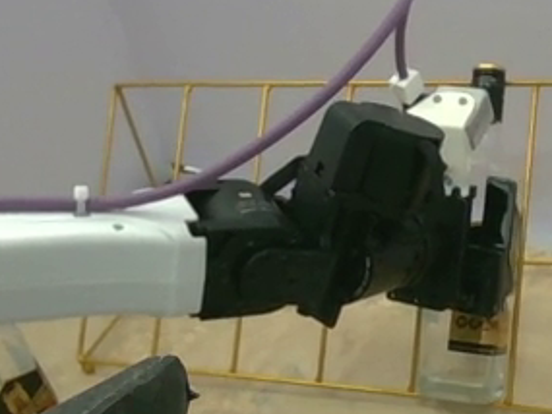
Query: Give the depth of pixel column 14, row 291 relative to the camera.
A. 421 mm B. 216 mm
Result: A
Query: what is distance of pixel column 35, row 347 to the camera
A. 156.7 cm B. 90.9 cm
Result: B
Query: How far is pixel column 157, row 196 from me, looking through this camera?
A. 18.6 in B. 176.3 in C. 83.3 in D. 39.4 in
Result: A
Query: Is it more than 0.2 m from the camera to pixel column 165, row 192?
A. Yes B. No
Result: A
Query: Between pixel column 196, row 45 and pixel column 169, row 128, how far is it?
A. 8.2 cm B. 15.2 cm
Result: B
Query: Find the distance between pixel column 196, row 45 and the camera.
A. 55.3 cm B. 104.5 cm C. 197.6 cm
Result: B
